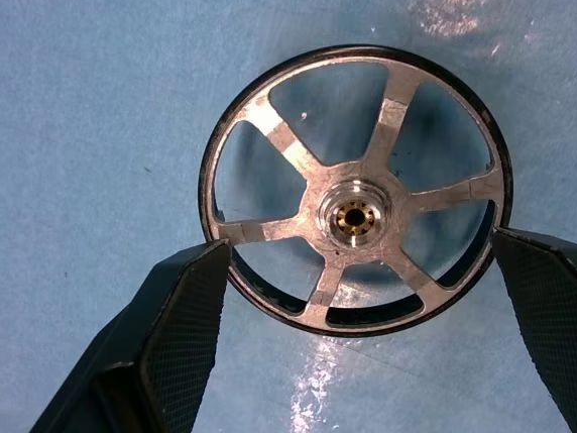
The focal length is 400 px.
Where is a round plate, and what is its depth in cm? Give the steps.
Position in the image: (355, 215)
Edges: (199, 191), (511, 191)
Size in pixels = 511 - 199 = 312 px
Actual size ≈ 8.0 cm
Depth = focal length * actual size / size in pixels = 400 * 8.0 / 312 = 10.3 cm
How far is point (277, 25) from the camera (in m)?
0.12
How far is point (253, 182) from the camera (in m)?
0.13
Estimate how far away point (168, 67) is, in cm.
12.6
